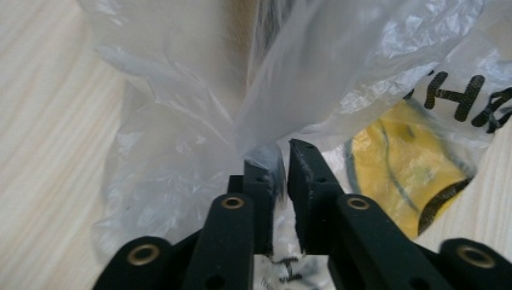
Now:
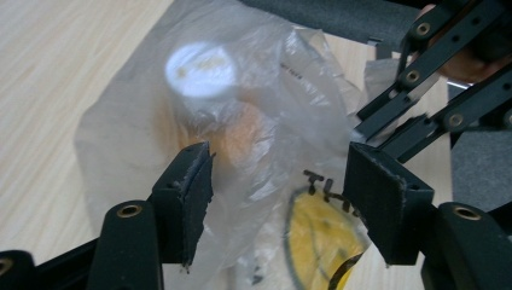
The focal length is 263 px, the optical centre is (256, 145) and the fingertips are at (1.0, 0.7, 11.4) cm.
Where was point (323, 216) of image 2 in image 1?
[402, 118]
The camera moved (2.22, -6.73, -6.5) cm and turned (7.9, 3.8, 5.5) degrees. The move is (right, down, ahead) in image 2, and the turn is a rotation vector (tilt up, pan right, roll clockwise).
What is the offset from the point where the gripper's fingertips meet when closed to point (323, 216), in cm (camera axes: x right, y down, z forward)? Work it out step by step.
Same point in image 1: (402, 118)
Lens distortion: small
Corrected for the turn = (402, 118) rotated by (-7.9, -3.8, -5.5) degrees = (378, 142)
Disparity in y = 142 - 216 = -74 px
Pixels from centre = 142 - 145 = -3 px
Depth = (focal length * move down - pixels from centre * move ahead) / disparity = (263 * (-6.73) - (-3) * (-6.5)) / (-74) = (-1769.99 - 19.5) / (-74) = -1789.49 / (-74) = 24.2 cm
Right of the camera = (x - centre x) * depth / focal length = (323 - 256) * 24.2 / 263 = 6.2 cm
Down from the camera = (y - centre y) * depth / focal length = (216 - 145) * 24.2 / 263 = 6.5 cm
From the fingertips = (right, down, depth) - fingertips = (6.2, 6.5, 24.2) - (1.0, 0.7, 11.4) = (5.2, 5.8, 12.8) cm
If I closed now, would that point be between the fingertips? no
